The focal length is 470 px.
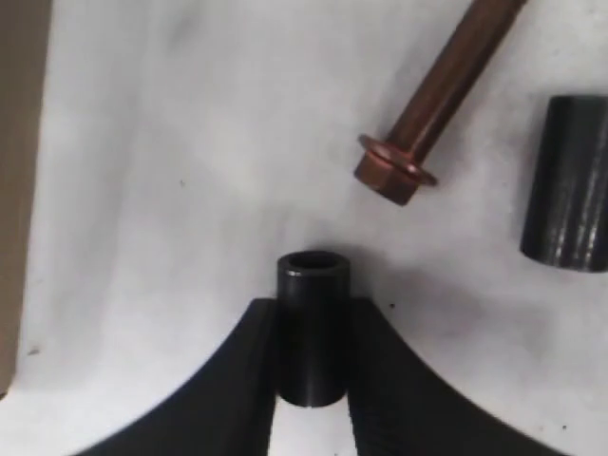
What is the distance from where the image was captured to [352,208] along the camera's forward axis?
11.9 centimetres

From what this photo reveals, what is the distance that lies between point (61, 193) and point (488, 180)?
11.5cm

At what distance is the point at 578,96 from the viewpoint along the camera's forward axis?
0.310 ft

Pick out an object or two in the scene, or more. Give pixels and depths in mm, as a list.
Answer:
- black sleeve (312, 337): 106 mm

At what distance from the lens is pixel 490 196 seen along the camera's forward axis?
112 millimetres

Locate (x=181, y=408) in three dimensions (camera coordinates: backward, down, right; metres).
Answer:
(-0.070, 0.030, -0.018)

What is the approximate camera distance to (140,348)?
0.14 m

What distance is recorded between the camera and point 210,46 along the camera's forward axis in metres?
0.12

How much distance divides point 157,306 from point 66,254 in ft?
0.10

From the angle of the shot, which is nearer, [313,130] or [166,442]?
[166,442]

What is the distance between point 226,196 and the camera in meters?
0.12

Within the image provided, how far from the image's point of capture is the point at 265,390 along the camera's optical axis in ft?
0.31

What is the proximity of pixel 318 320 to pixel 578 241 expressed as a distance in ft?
0.18

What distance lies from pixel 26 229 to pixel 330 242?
88 millimetres

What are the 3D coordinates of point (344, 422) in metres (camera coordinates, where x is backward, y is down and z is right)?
(-0.129, 0.059, 0.011)

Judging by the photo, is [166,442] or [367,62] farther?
[367,62]

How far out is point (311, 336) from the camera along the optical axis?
0.11 meters
